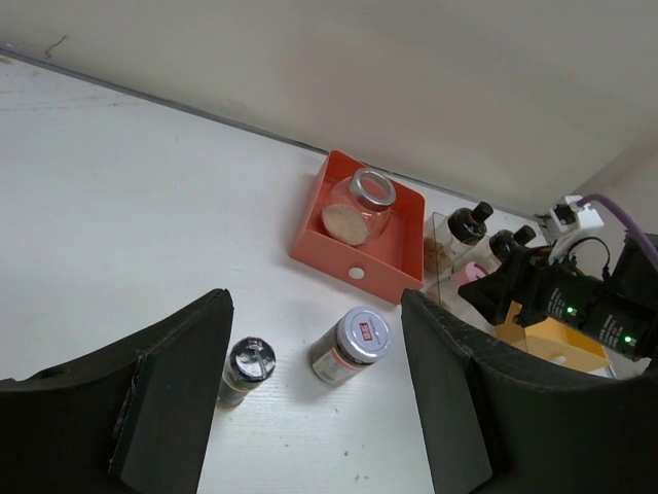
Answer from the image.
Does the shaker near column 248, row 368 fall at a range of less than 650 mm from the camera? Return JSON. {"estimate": true}
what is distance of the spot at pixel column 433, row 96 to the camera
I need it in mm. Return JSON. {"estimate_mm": 682}
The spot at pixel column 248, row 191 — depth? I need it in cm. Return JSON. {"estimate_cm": 59.5}
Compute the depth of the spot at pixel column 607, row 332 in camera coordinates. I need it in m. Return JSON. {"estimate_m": 0.388}
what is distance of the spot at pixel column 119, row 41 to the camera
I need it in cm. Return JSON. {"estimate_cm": 56.0}
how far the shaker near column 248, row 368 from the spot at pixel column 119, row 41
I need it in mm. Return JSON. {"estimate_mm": 506}
